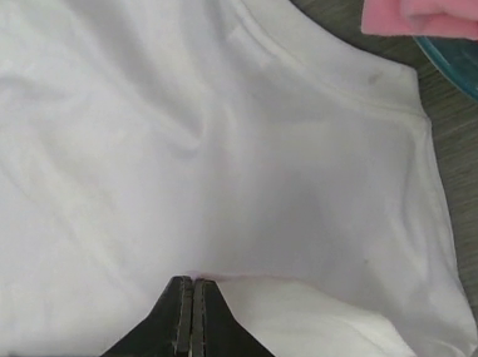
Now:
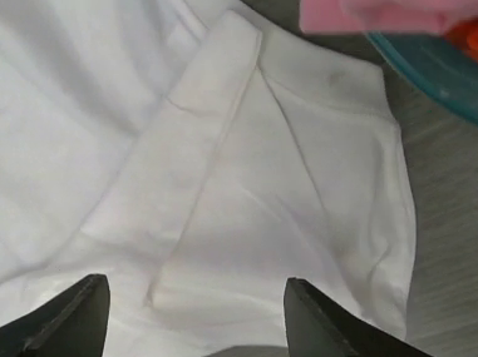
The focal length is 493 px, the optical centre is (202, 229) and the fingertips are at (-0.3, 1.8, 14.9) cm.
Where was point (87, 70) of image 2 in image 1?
[151, 63]
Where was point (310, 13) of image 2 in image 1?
[371, 16]
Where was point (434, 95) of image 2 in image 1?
[469, 93]
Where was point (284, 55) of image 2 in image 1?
[330, 57]
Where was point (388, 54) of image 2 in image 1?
[433, 56]
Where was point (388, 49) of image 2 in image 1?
[433, 52]
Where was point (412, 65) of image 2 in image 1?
[452, 67]
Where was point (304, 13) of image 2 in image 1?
[365, 16]
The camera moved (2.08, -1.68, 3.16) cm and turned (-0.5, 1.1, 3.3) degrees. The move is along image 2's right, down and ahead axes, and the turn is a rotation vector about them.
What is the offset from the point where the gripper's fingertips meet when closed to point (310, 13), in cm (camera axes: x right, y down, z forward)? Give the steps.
Match in image 1: (371, 16)
Lens distortion: small
Corrected for the turn = (371, 16) rotated by (0.5, -1.1, -3.3) degrees = (349, 3)
Shift in x = 349 − 310 = 39 px
Pixels from centre = 349 − 202 = 147 px
Depth = (focal length × move right − pixels from centre × move ahead) ÷ shift = (493 × 2.08 − 147 × 3.16) ÷ 39 = (1025.44 − 464.52) ÷ 39 = 560.92 ÷ 39 = 14.4 cm
Right of the camera = (x − centre x) × depth ÷ focal length = (310 − 202) × 14.4 ÷ 493 = 3.2 cm
Down from the camera = (y − centre y) × depth ÷ focal length = (13 − 229) × 14.4 ÷ 493 = -6.3 cm
Offset = (right, down, depth) − fingertips = (3.2, -6.3, 14.4) − (-0.3, 1.8, 14.9) = (3.5, -8.1, -0.5) cm
Would the fingertips close on that exact spot? no
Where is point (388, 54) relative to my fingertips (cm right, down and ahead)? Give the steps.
Match in image 1: (433, 56)
Lens distortion: small
Corrected for the turn = (433, 56) rotated by (0.5, -1.1, -3.3) degrees = (412, 40)
Shift in x = 412 − 388 = 24 px
Pixels from centre = 412 − 202 = 210 px
Depth = (focal length × move right − pixels from centre × move ahead) ÷ shift = (493 × 2.08 − 210 × 3.16) ÷ 24 = (1025.44 − 663.6) ÷ 24 = 361.84 ÷ 24 = 15.1 cm
Right of the camera = (x − centre x) × depth ÷ focal length = (388 − 202) × 15.1 ÷ 493 = 5.7 cm
Down from the camera = (y − centre y) × depth ÷ focal length = (54 − 229) × 15.1 ÷ 493 = -5.4 cm
Offset = (right, down, depth) − fingertips = (5.7, -5.4, 15.1) − (-0.3, 1.8, 14.9) = (6.0, -7.2, 0.2) cm
Would the fingertips close on that exact spot? no
